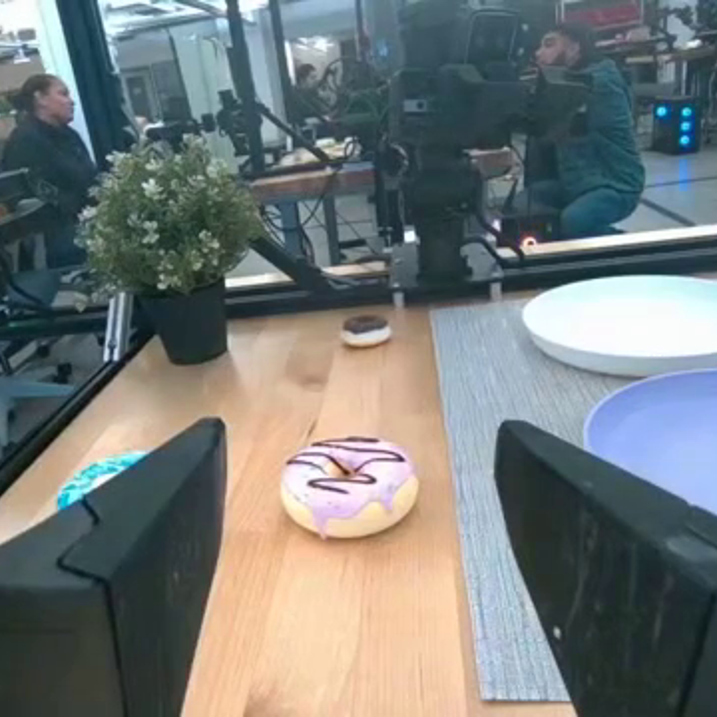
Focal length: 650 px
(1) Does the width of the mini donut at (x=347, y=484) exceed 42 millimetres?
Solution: yes
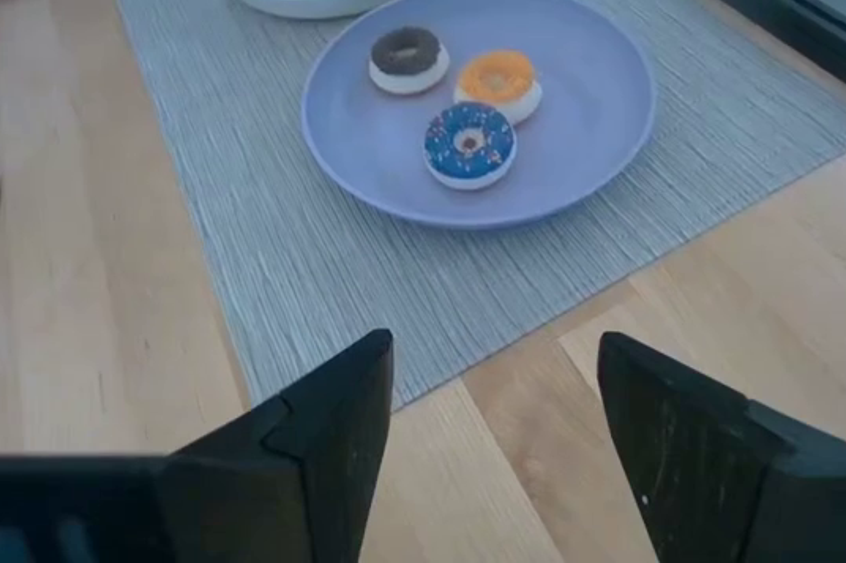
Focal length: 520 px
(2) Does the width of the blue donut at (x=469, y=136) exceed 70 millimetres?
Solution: no
